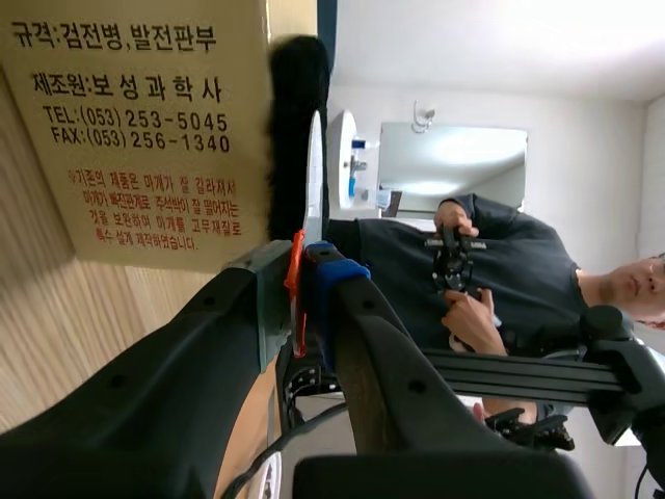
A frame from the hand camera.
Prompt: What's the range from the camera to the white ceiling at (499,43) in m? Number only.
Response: 2.04

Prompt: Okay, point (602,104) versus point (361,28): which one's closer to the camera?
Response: point (361,28)

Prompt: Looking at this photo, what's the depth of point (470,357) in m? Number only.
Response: 0.80

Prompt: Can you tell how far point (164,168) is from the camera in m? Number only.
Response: 0.16

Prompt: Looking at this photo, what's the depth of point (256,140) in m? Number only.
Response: 0.15

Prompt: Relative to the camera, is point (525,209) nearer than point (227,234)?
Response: No

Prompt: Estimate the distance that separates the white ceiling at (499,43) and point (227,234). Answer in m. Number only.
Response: 2.30

